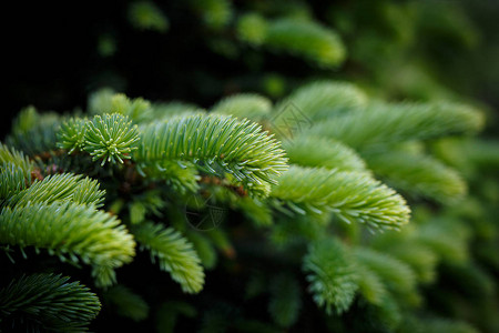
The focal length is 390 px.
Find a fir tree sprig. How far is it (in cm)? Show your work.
Location: (399, 123)
Edges: (311, 130), (481, 117)
Size in pixels = sqrt((481 - 311)^2 + (130 - 117)^2) = 170 px
Physical size: about 9.5 cm
Depth = focal length * physical size / size in pixels = 390 * 9.5 / 170 = 21.8 cm
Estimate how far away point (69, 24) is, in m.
0.276
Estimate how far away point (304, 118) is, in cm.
23.4
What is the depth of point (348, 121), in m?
0.223
